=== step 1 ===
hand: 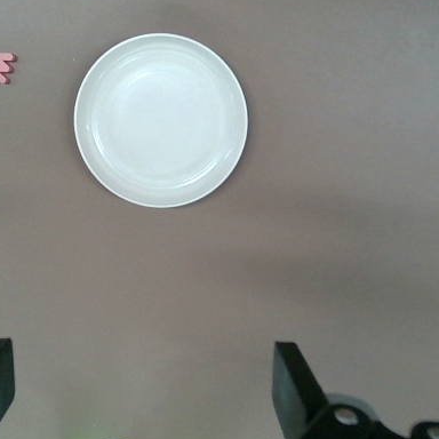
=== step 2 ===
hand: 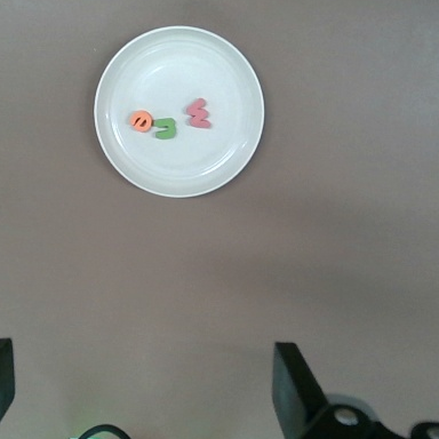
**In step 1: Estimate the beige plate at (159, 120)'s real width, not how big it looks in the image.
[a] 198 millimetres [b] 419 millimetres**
[a]

